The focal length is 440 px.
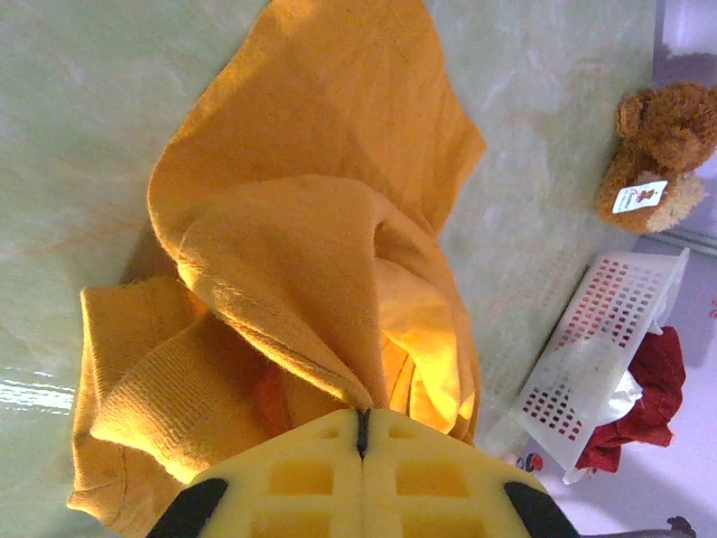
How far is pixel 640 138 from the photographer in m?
0.493

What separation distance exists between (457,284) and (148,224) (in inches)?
10.05

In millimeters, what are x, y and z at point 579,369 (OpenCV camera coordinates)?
(296, 135, 585)

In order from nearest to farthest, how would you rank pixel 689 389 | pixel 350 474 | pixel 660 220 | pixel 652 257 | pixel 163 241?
pixel 350 474 → pixel 163 241 → pixel 660 220 → pixel 652 257 → pixel 689 389

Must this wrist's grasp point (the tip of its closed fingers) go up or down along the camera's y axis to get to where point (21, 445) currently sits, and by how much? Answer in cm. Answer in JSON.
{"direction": "down", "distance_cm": 3.3}

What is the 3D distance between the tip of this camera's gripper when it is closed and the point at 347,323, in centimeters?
4.1

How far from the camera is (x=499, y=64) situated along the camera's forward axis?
0.282 metres

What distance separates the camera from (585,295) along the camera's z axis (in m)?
0.627

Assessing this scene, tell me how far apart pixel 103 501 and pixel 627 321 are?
60.4cm

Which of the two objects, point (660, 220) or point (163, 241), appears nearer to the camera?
point (163, 241)

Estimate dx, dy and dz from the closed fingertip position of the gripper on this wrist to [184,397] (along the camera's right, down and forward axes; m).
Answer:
(-0.053, 0.009, 0.037)

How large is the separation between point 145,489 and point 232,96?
0.170m

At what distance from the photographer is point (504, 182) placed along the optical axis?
351 millimetres

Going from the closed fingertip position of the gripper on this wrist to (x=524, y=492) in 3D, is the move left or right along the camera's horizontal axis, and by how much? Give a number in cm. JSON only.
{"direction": "right", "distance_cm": 2.2}

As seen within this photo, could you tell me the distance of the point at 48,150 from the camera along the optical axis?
128 mm

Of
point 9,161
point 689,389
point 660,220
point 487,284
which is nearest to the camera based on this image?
point 9,161

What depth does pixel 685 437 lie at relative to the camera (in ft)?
2.550

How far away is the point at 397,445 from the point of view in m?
0.074

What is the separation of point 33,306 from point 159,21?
0.326 ft

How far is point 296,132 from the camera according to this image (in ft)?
0.617

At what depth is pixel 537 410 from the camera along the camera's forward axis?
0.601m

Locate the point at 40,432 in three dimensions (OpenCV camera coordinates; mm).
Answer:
(-115, 59, 158)

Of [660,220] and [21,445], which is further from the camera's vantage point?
[660,220]

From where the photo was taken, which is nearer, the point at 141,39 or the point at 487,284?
the point at 141,39

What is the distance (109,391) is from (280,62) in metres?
0.133

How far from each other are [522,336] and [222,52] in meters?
0.495

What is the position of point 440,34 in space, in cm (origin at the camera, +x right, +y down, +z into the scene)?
(4.4, -12.4, 23.2)
